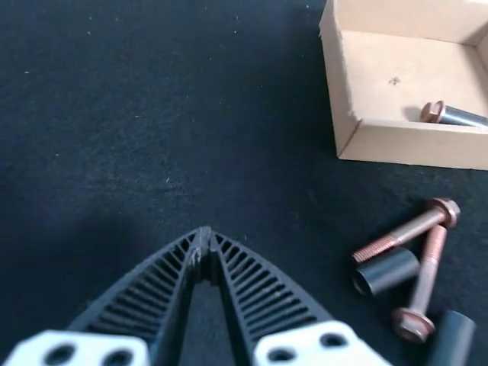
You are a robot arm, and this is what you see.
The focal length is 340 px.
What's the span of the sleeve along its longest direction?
approximately 3.5 cm
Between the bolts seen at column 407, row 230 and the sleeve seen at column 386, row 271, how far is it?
approximately 3.3 cm
